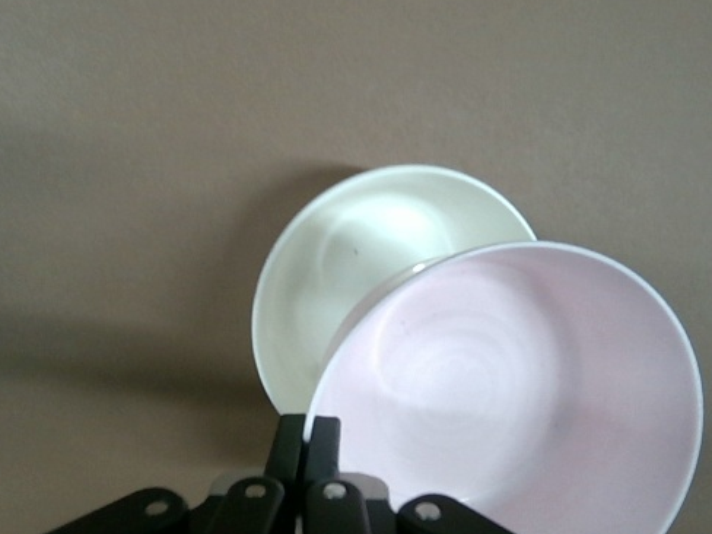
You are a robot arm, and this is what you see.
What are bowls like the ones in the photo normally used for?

They are normally used for holding and serving food such as soup or cereal.

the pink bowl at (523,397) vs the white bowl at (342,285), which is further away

The white bowl

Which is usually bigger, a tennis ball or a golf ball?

A tennis ball.

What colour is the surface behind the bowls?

The surface is a brownish beige.

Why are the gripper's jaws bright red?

They aren't red; they're black.

